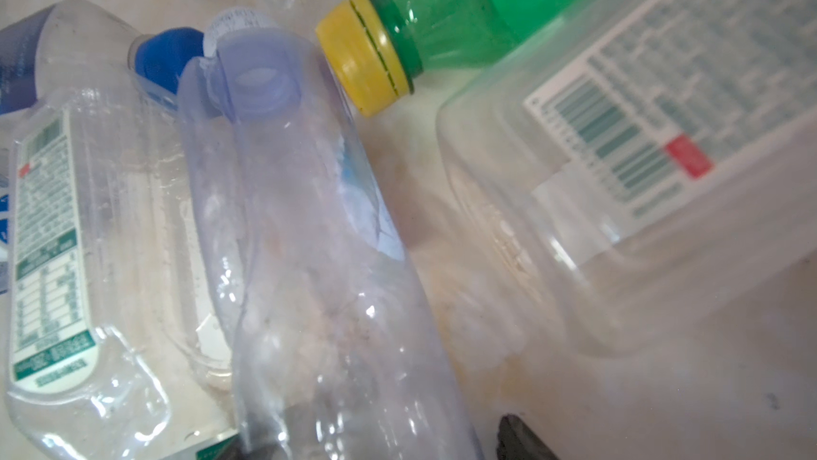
Sweeping across the picture rightward, which of the bottle at pixel (406, 29) or the blue label at pixel (2, 78) gets touched first? The blue label
If you're looking at the blue label at pixel (2, 78) in the image and want to look at the bottle at pixel (406, 29) next, which way do you shift your gaze, left or right? Right
